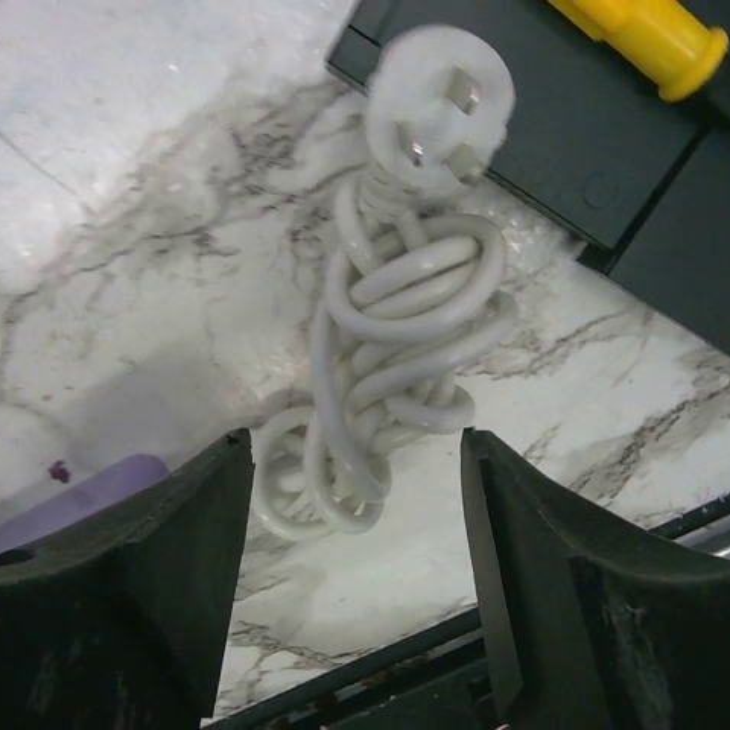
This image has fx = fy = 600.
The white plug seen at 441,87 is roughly 3.3 cm across.
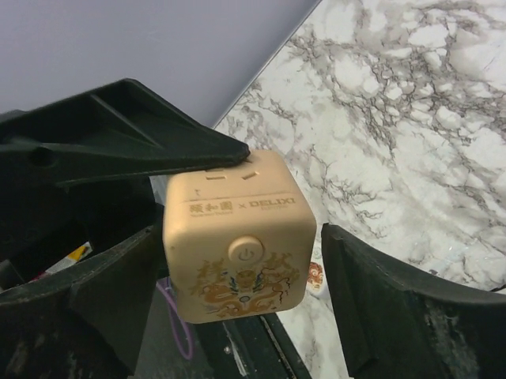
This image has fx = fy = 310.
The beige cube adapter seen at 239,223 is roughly 5.6 cm across.
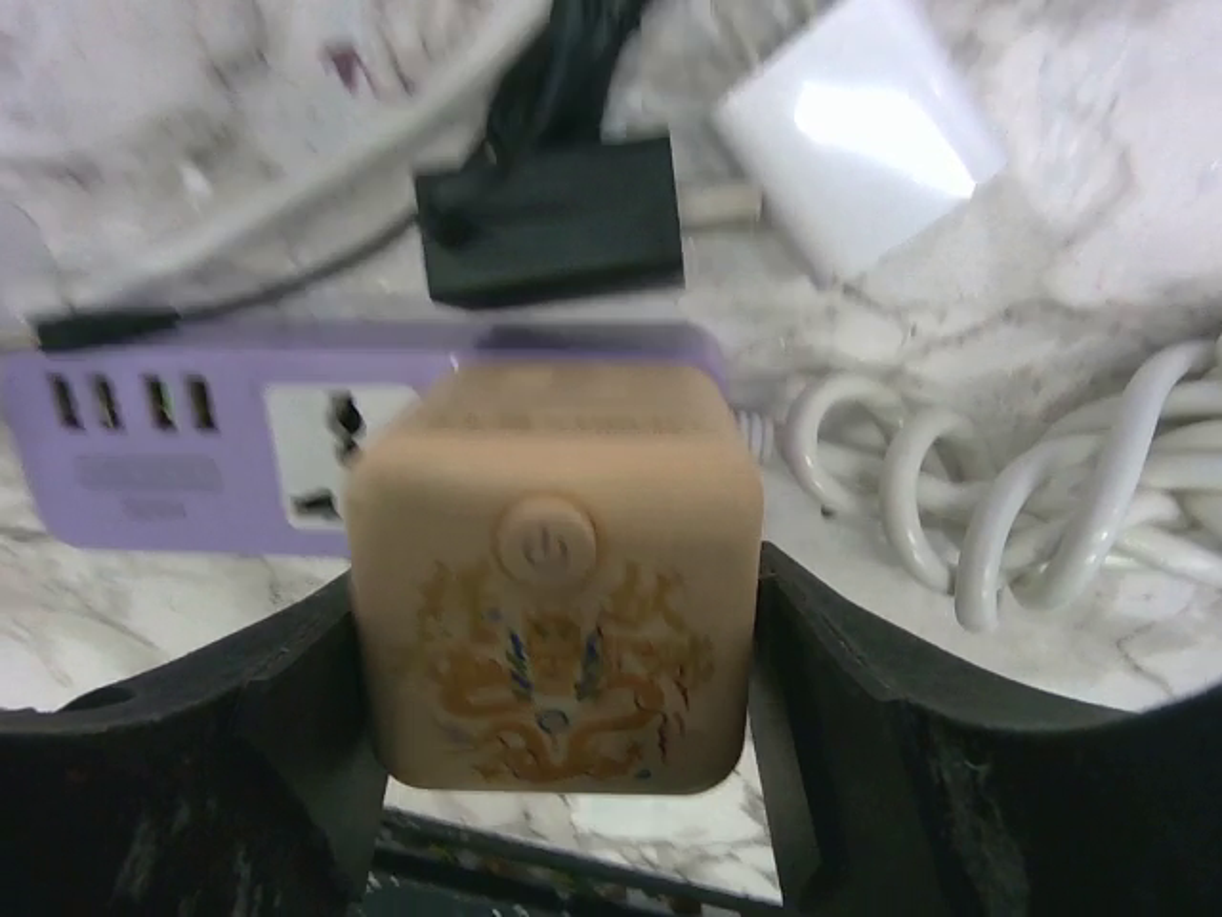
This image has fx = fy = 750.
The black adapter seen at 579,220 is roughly 2.6 cm across.
